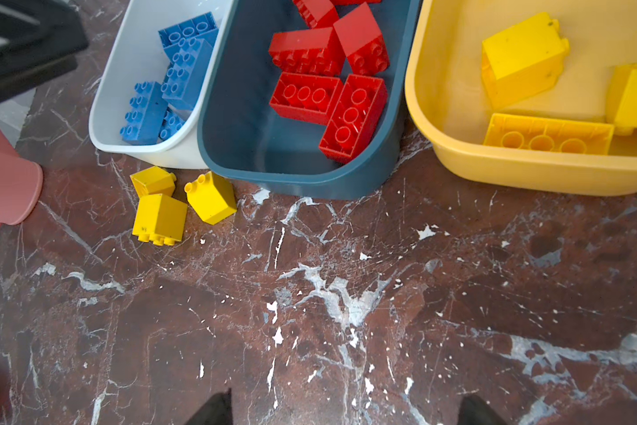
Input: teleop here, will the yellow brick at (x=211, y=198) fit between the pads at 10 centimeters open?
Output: Yes
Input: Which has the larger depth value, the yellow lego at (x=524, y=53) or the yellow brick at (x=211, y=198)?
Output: yellow brick
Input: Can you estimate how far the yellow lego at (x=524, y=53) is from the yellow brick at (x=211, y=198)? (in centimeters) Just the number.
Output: 26.4
